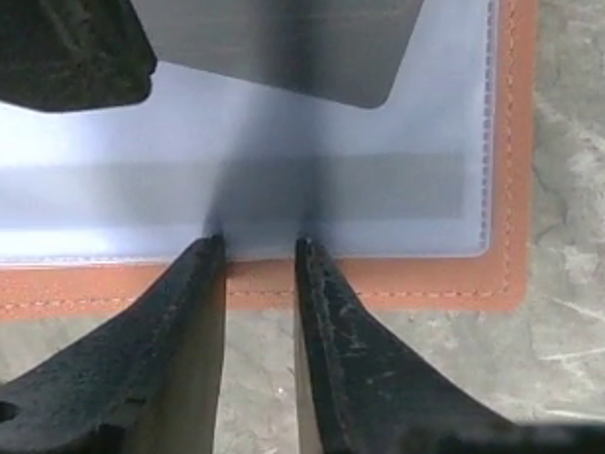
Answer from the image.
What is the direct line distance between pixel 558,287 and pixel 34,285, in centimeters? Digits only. 9.8
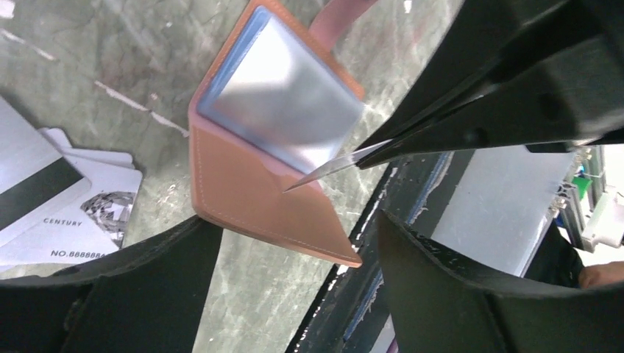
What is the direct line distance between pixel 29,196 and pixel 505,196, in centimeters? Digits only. 53.6
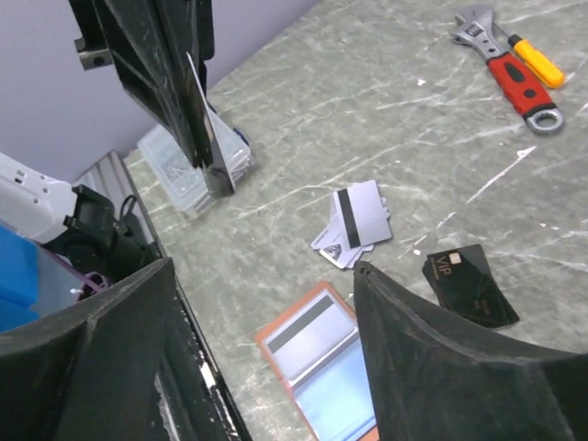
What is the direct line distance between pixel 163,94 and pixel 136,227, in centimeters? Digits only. 48.5
